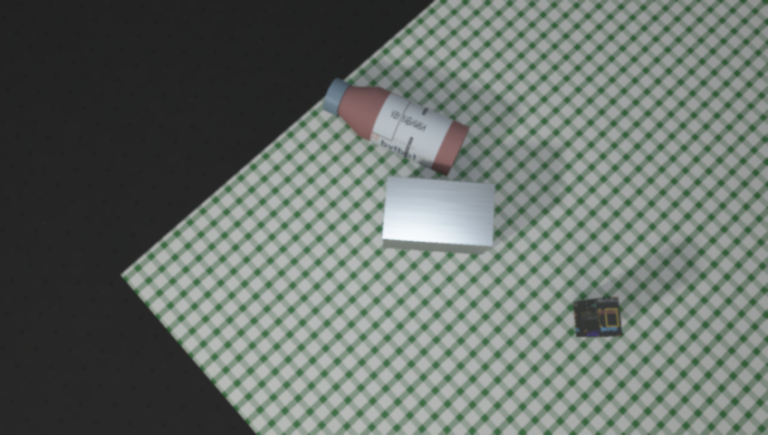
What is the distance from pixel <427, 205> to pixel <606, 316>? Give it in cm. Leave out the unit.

15.6

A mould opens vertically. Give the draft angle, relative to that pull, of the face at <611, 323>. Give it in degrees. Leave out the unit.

90

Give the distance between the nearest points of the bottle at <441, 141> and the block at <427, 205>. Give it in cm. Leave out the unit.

1.2

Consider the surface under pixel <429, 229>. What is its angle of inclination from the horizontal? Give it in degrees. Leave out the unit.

0

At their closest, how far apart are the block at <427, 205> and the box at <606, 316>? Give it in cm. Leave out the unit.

8.5

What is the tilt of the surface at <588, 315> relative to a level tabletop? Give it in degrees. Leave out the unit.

90

